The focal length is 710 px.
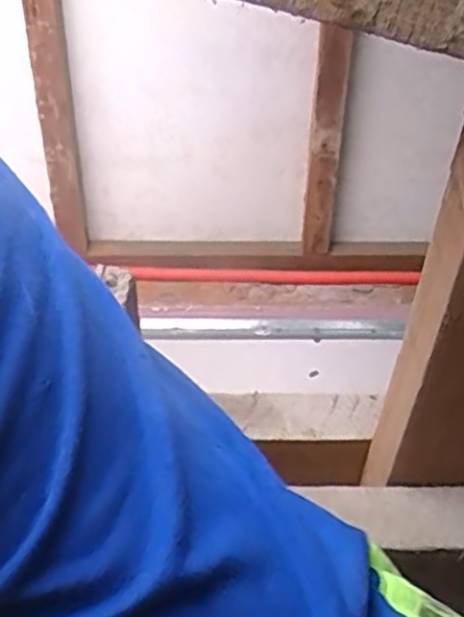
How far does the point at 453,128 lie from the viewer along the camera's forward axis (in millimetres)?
997

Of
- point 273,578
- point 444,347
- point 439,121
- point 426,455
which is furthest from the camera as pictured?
point 439,121

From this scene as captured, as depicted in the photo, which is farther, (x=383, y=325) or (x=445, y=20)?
(x=383, y=325)

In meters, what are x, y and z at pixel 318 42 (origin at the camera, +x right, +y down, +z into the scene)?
(0.127, -0.393, 1.024)

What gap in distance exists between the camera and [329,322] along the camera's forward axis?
1.260 m

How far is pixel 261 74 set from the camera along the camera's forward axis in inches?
43.55

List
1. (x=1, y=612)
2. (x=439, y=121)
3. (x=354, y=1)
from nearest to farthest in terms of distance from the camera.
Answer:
(x=1, y=612)
(x=354, y=1)
(x=439, y=121)

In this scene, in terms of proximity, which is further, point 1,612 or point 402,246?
point 402,246

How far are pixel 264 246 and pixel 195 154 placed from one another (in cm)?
22.8

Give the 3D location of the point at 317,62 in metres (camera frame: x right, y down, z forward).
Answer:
(0.129, -0.370, 1.047)

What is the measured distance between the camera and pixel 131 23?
1.098 m

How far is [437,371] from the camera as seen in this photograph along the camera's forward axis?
1.246 ft

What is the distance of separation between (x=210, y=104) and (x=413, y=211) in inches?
15.86

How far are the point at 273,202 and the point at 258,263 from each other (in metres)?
0.134

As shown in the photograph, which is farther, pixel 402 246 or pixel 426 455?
pixel 402 246

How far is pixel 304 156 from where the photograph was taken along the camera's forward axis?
1170 millimetres

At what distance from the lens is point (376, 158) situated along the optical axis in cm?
120.9

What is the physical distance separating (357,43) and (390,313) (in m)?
0.469

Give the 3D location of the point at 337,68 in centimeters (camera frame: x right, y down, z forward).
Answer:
(15.9, -36.1, 104.4)

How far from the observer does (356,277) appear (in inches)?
49.84

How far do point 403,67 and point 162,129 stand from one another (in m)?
0.415

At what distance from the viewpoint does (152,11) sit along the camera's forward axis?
41.95 inches

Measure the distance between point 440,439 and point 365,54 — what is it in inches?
31.53
